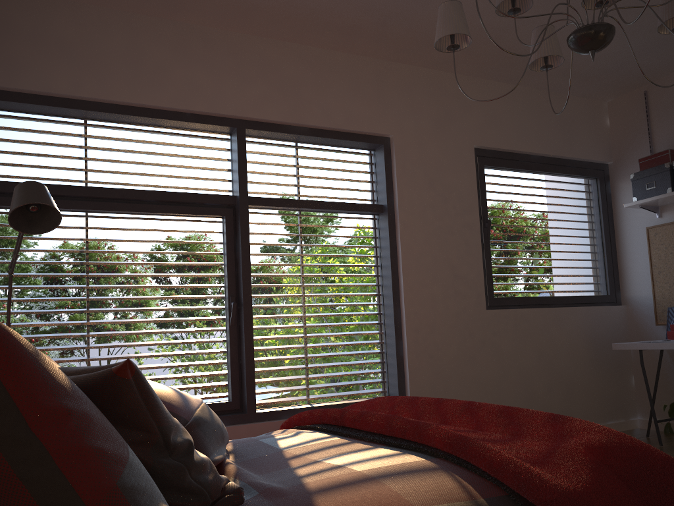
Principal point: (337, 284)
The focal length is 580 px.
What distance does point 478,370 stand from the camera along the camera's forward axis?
4.35 m

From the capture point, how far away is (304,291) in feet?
13.1

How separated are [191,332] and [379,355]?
4.44ft

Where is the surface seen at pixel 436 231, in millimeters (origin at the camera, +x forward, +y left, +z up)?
(4315, -733, 396)

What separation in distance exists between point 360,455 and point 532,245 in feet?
11.6

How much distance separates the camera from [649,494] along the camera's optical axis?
1.39m

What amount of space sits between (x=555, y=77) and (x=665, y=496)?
162 inches

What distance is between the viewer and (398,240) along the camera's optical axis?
4.19 meters

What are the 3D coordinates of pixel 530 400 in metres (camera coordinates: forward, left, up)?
(4.54, -1.51, -0.90)

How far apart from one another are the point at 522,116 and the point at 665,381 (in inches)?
97.7

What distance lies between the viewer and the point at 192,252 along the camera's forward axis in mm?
3684

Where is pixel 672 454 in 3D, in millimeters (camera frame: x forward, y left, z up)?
(3983, -2292, -1155)

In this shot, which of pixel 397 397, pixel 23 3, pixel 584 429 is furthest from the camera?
pixel 23 3

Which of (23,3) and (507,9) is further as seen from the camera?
(23,3)

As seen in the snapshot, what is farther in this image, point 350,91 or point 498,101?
point 498,101

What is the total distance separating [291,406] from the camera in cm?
384

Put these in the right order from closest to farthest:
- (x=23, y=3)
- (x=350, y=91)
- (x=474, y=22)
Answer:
(x=23, y=3) → (x=474, y=22) → (x=350, y=91)

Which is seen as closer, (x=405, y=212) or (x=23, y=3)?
(x=23, y=3)

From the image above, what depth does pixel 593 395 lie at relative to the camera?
484cm

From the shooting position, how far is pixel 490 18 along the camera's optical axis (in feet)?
12.4

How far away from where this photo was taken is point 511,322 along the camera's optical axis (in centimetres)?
454

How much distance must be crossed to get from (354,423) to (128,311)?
1.91 m

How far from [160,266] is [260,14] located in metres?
1.67
